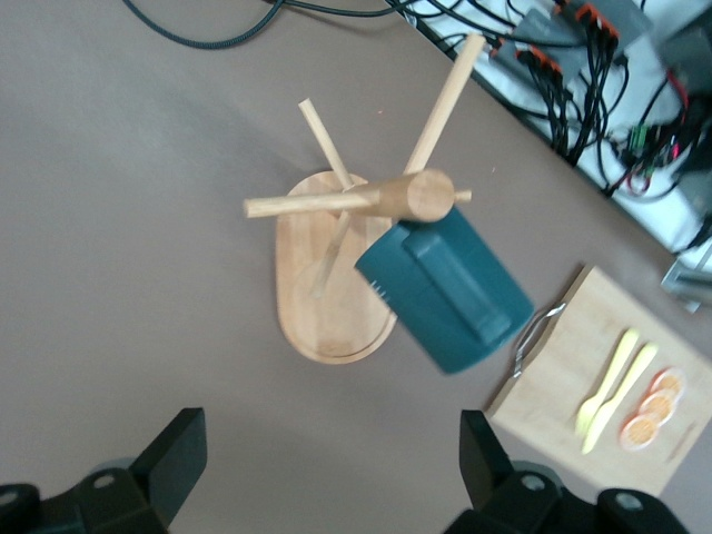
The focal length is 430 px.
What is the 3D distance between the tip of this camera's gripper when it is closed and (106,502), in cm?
8.3

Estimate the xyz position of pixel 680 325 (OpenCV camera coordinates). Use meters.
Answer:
(0.466, 0.078, 0.620)

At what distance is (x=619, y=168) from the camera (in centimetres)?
57.0

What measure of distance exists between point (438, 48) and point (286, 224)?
26.5 cm

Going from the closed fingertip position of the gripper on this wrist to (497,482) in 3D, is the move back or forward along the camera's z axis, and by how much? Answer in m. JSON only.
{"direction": "back", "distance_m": 0.051}

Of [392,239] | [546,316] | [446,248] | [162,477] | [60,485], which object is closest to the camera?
[162,477]

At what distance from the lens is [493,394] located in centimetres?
56.9

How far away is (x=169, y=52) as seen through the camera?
425mm

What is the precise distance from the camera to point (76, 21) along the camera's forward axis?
40.4 centimetres

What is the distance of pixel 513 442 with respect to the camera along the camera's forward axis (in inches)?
23.09

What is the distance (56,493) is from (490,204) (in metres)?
0.587

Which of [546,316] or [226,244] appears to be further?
[546,316]

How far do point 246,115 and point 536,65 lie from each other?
322mm

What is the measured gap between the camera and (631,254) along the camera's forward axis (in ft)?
1.919

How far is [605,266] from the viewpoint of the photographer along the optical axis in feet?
1.899

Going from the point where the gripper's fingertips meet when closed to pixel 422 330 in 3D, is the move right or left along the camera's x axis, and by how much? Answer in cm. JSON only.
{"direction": "right", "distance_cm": 5.0}

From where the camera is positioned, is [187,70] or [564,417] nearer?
[187,70]

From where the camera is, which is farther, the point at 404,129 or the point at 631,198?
the point at 631,198

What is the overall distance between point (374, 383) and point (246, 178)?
0.924 ft

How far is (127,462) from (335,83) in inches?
18.54

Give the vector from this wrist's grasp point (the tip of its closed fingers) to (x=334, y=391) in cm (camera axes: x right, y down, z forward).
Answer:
(-2.0, 8.1, 35.2)

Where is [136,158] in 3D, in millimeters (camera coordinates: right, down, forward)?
(-225, -114, 432)

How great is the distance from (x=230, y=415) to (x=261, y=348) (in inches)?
3.36

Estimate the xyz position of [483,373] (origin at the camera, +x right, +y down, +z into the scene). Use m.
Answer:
(0.161, 0.132, 0.560)

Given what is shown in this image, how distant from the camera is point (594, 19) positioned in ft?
1.595

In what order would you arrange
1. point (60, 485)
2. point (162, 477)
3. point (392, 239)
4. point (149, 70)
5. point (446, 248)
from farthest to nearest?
point (60, 485) → point (149, 70) → point (392, 239) → point (446, 248) → point (162, 477)

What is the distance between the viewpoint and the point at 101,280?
0.440m
